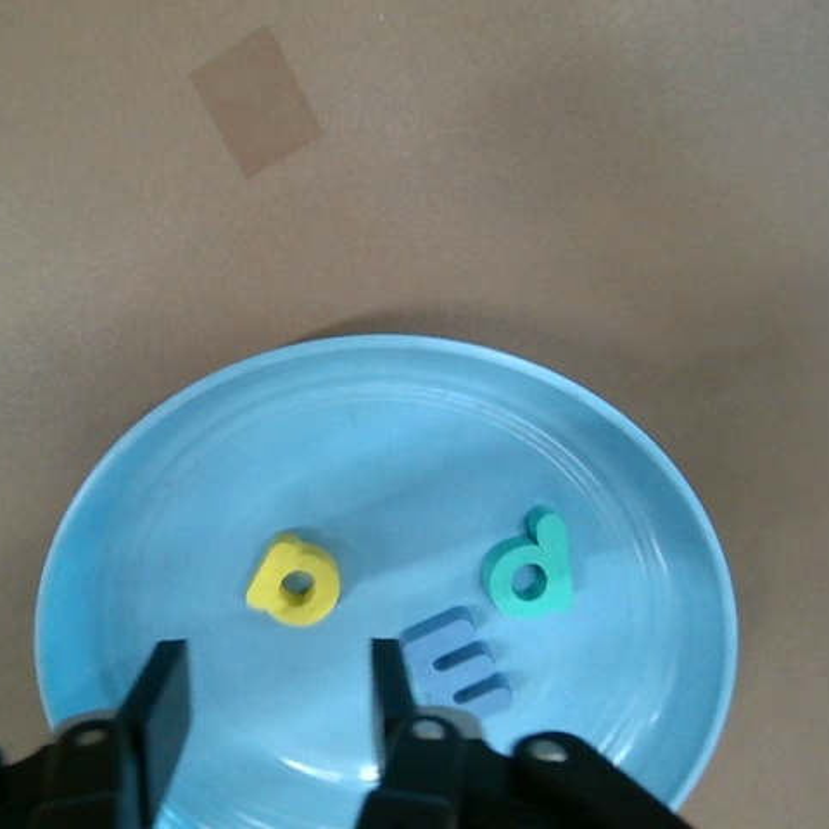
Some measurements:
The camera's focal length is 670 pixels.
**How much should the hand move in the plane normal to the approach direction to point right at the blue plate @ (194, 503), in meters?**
Left by 0.027 m, up by 0.035 m

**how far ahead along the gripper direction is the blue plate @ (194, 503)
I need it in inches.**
Approx. 1.4 in

